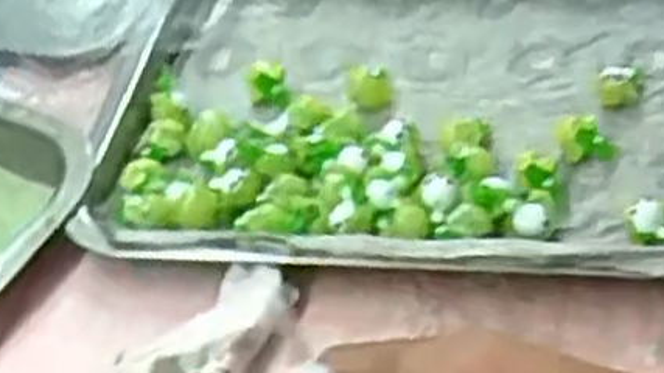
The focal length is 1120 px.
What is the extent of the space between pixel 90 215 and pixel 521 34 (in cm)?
21.1

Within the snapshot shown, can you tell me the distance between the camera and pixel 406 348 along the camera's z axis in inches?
13.40

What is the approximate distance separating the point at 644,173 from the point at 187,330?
0.20m

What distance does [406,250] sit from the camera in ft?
1.42

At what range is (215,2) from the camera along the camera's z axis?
22.90 inches

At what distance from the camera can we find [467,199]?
456 mm

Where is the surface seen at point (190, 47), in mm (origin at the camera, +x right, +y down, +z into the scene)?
(-67, -66, 554)

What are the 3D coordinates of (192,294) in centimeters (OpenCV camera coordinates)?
(-5.7, 4.4, 46.3)

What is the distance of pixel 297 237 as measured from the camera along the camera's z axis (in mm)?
444

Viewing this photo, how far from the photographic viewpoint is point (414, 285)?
17.22 inches

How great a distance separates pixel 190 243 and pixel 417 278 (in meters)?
0.09

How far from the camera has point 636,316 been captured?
0.41m

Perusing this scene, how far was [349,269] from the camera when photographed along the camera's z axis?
441mm

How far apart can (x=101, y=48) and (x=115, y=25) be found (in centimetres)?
1.6

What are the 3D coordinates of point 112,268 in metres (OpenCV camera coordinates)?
(-0.089, 0.034, 0.469)

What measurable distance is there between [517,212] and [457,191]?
28 mm

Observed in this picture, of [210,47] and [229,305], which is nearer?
[229,305]

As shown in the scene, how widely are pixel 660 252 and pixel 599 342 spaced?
41 millimetres

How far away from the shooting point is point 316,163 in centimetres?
48.6

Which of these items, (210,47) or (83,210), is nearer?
(83,210)
